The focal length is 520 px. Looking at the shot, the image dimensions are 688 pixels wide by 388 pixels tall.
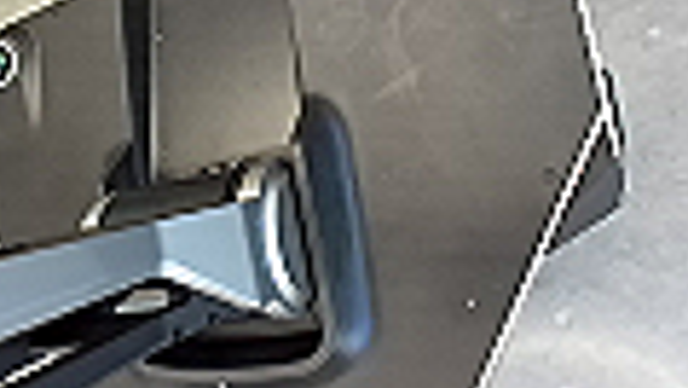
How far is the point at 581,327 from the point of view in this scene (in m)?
0.671

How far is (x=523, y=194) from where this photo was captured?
0.385 meters

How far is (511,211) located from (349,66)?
0.170 m

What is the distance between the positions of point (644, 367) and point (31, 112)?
0.766 meters

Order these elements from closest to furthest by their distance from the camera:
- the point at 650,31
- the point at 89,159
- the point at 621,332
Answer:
the point at 89,159
the point at 650,31
the point at 621,332

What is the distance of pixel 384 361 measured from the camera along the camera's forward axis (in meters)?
0.407

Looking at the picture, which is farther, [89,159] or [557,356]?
[557,356]

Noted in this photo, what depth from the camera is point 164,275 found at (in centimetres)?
28.3

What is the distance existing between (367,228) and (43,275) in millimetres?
247

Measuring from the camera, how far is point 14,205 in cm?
55.2

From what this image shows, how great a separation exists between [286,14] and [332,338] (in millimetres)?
300

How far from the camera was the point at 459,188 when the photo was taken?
39.7 centimetres

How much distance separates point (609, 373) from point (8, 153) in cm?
75.5

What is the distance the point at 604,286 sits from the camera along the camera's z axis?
2.157 ft

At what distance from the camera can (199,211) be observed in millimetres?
329

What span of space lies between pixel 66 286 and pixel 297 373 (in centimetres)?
23.3

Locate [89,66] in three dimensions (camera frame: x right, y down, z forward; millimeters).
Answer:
(-267, -134, 530)

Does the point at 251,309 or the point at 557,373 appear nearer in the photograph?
the point at 251,309

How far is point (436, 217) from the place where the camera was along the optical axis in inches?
15.74

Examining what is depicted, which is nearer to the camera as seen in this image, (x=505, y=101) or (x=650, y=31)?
(x=505, y=101)

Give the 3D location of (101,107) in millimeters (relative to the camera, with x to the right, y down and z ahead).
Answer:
(-251, -90, 524)

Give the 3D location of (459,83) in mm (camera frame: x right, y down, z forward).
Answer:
(88, -84, 400)

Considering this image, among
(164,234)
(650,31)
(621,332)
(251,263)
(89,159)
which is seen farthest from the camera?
(621,332)
